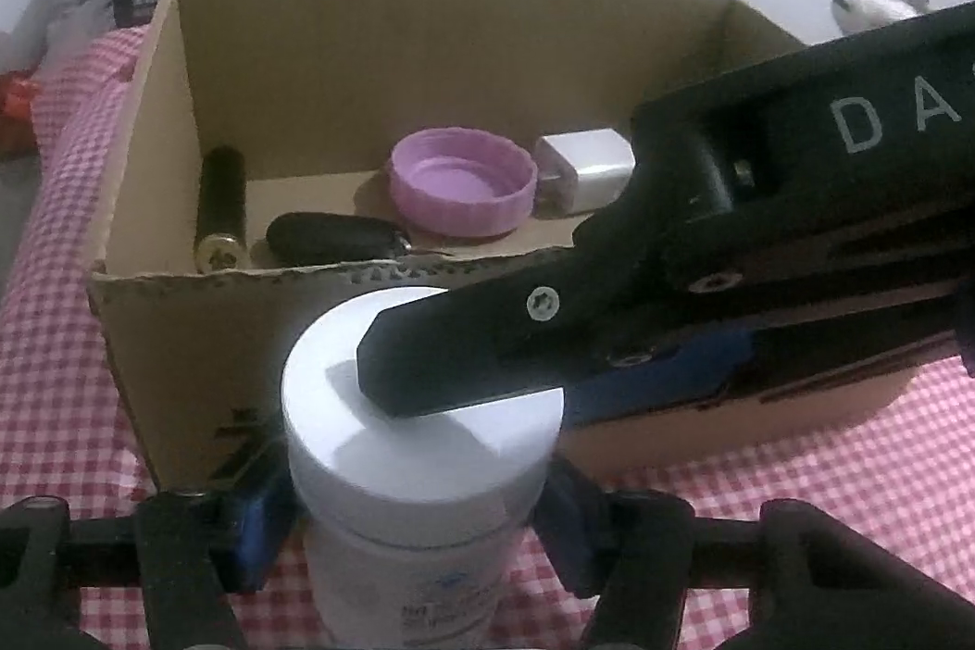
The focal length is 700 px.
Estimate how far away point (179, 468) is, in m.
0.169
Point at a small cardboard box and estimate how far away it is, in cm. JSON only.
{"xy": [310, 74], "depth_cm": 31.9}
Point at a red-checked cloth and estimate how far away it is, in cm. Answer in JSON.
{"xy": [938, 475], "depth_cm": 23.4}
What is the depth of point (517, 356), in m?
0.092
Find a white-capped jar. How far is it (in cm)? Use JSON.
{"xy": [418, 508], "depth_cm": 10.2}
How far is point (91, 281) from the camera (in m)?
0.128
